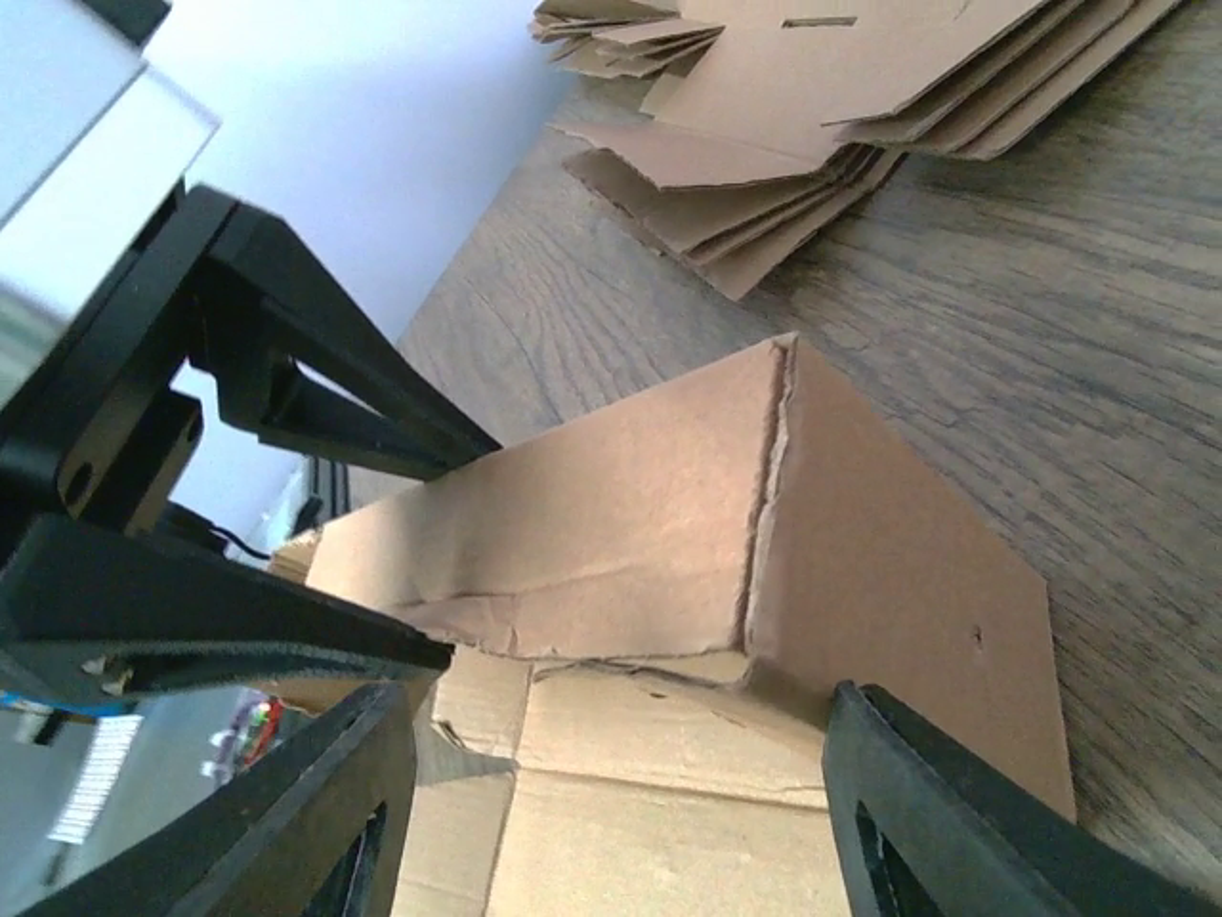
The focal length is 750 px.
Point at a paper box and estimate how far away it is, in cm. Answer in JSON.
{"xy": [728, 543], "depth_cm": 10.2}
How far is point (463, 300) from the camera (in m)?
0.56
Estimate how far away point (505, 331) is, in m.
0.47
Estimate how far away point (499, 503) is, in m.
0.16
